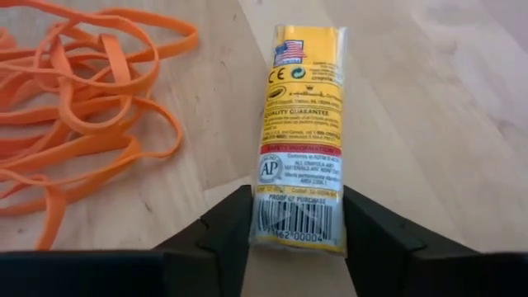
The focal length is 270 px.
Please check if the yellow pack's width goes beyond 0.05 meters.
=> no
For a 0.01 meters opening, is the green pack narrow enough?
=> I can't answer that: there isn't a green pack in the photo.
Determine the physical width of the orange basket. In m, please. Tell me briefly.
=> I can't tell, because I don't see any orange basket.
